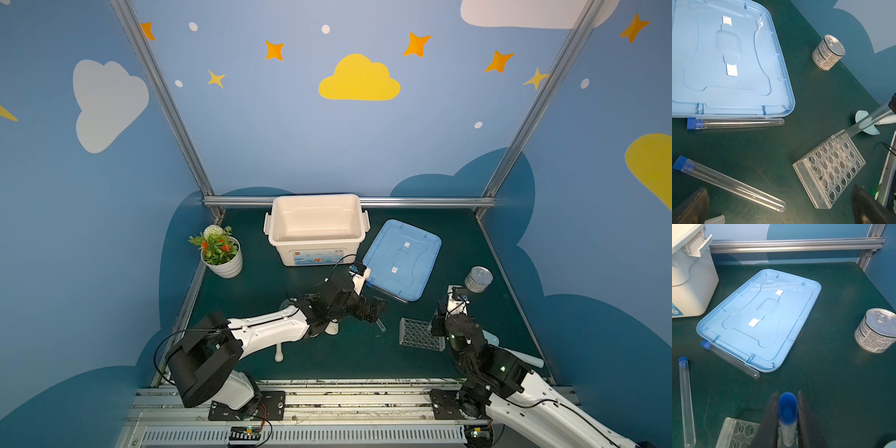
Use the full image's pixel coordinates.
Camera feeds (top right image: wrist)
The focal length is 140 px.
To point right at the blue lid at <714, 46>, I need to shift 4.8 inches left and 2.7 inches up.
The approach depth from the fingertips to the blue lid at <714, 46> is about 9.7 inches.
